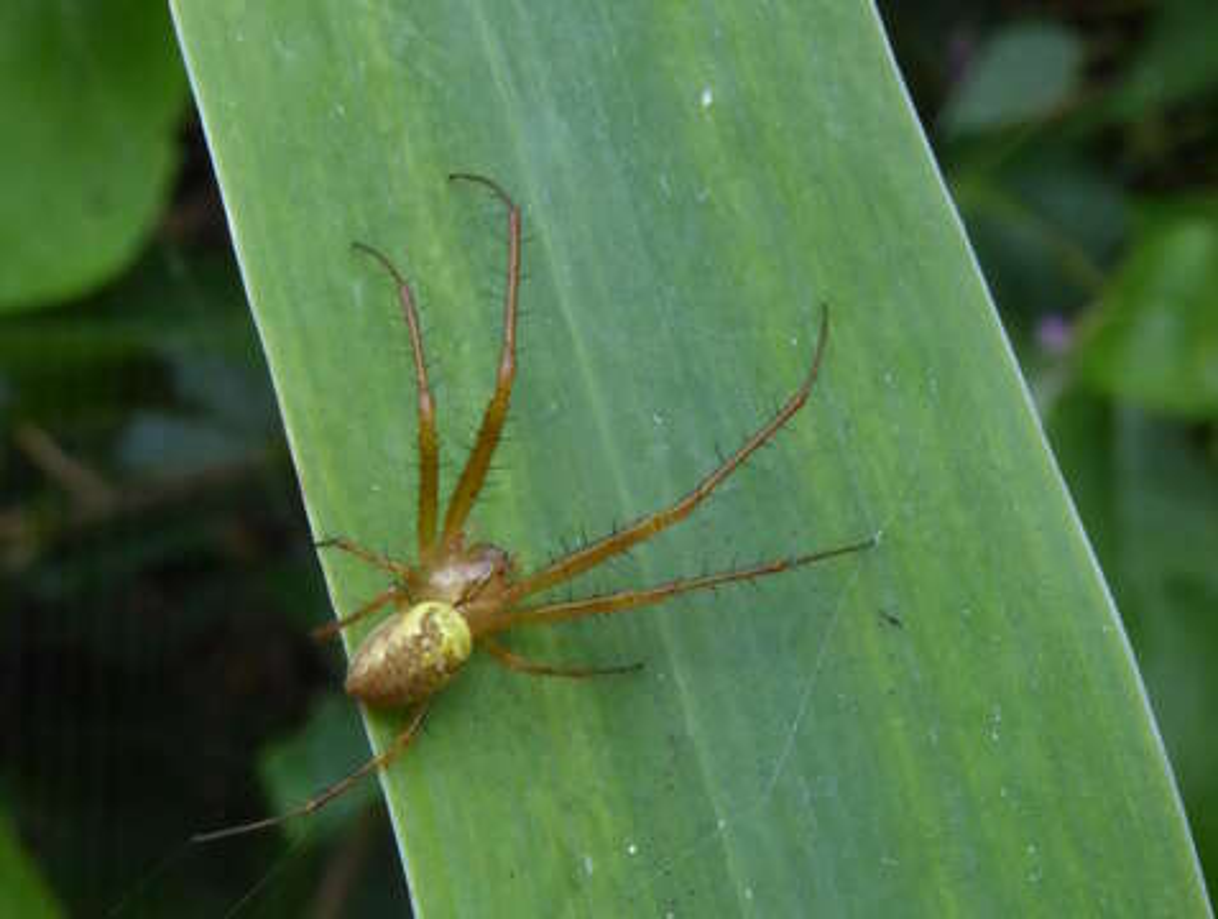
The estimated length of the long-legged spider at pixel x=486, y=573 is 3 cm.
The long-legged spider at pixel x=486, y=573 is roughly 2 cm across.
